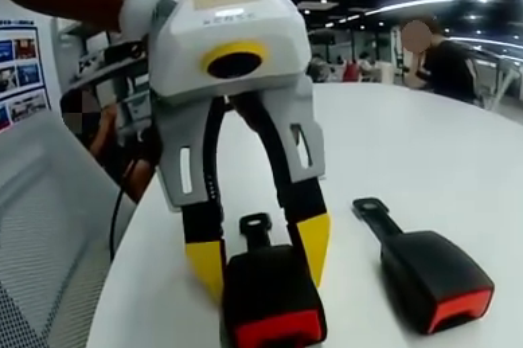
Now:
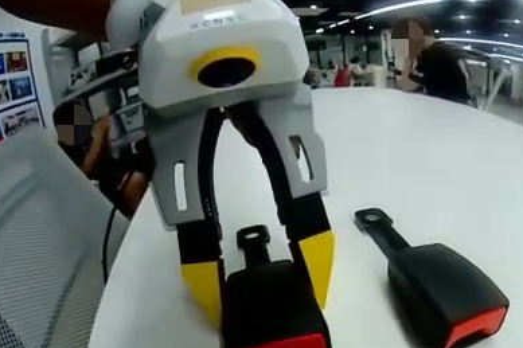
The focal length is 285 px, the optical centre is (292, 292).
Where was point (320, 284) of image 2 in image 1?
[316, 264]
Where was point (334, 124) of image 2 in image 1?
[337, 117]
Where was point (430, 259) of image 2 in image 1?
[422, 245]
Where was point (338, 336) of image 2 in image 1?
[332, 315]
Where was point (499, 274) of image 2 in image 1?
[490, 264]
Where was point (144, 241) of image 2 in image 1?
[149, 223]
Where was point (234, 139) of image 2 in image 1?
[238, 126]
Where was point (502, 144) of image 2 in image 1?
[503, 143]
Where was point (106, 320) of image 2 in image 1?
[111, 296]
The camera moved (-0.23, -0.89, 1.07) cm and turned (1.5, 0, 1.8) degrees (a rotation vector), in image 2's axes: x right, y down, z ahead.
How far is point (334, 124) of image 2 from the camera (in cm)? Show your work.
In image 1: (337, 117)
Lens distortion: too large to triangulate
Depth ≈ 57.7 cm
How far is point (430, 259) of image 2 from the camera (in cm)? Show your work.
In image 1: (422, 245)
Lens distortion: too large to triangulate
Depth ≈ 16.0 cm
